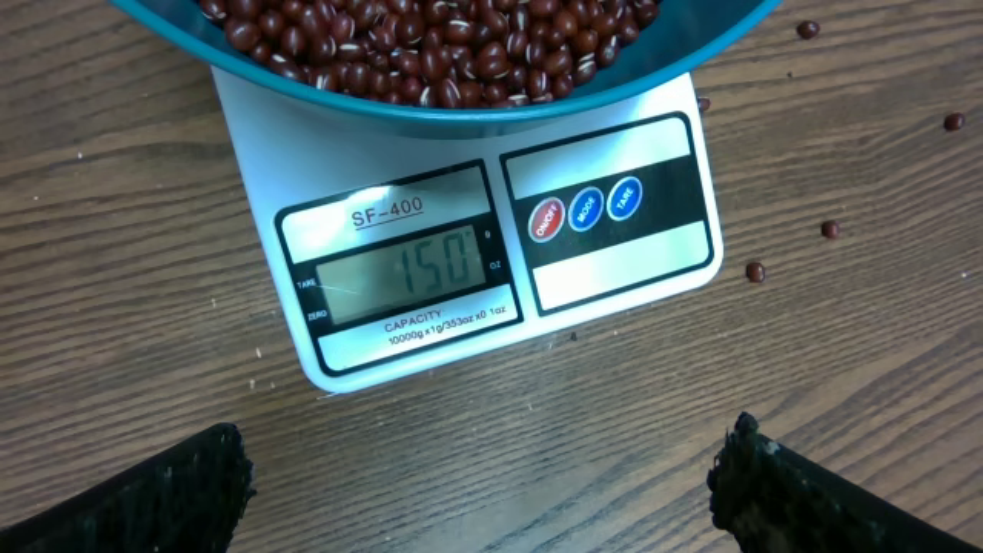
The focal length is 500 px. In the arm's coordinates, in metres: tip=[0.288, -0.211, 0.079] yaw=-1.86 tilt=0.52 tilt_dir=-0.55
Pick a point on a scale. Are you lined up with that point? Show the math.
Scale: pixel (452, 246)
Spot straight below the gripper: (456, 381)
Error right in the image ~ -0.004 m
Error up in the image ~ 0.047 m
Image right, in the arm's axes = (cos(yaw), sin(yaw)) = (cos(-1.86), sin(-1.86)) = (-0.285, -0.958)
Image up, in the arm's axes = (-sin(yaw), cos(yaw)) = (0.958, -0.285)
Move = error right * image right + error up * image up = -0.004 * (-0.285, -0.958) + 0.047 * (0.958, -0.285) = (0.046, -0.010) m
Goal = tip + move = (0.288, -0.211) + (0.046, -0.010) = (0.334, -0.221) m
Distance to move = sqrt(0.046**2 + (-0.010)**2) = 0.047 m
Lined up (within 0.02 m)? 0.047 >= 0.02, so no
